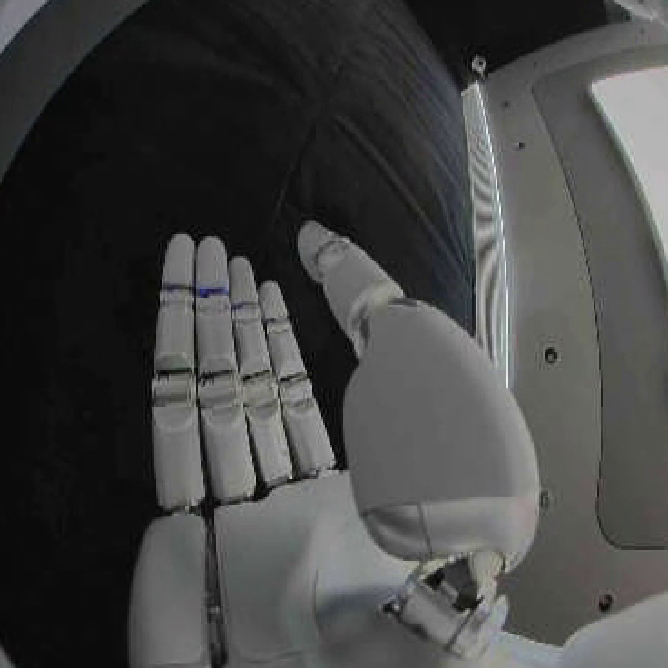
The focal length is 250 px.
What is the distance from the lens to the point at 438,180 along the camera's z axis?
3.809 ft

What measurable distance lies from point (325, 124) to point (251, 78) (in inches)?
10.86

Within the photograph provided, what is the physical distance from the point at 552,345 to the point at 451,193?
34.96 inches

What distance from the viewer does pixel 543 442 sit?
0.935 metres

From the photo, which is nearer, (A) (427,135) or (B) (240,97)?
(B) (240,97)

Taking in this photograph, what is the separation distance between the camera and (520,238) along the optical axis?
4.130ft

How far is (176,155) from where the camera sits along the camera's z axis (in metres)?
0.444

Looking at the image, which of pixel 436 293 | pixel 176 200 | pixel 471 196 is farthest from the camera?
pixel 471 196

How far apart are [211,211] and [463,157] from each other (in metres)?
1.761

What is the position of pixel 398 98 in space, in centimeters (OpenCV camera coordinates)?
(32.6, -96.5, 101.9)

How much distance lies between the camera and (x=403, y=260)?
2.991 ft

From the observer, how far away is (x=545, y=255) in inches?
43.87

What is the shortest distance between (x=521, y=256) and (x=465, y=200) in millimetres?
459

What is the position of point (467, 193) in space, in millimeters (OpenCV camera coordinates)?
(888, -754, 1403)

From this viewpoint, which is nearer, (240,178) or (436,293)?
(240,178)

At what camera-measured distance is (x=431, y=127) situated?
1195 mm

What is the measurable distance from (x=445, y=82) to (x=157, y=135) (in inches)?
85.92

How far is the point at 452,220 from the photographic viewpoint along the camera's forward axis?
1.210 metres

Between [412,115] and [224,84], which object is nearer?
[224,84]

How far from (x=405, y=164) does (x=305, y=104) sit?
0.516 meters

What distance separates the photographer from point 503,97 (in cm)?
149.3

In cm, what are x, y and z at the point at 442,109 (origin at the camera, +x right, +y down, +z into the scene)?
(74.9, -125.6, 135.1)

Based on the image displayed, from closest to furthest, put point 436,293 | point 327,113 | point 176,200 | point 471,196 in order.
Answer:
point 176,200, point 327,113, point 436,293, point 471,196
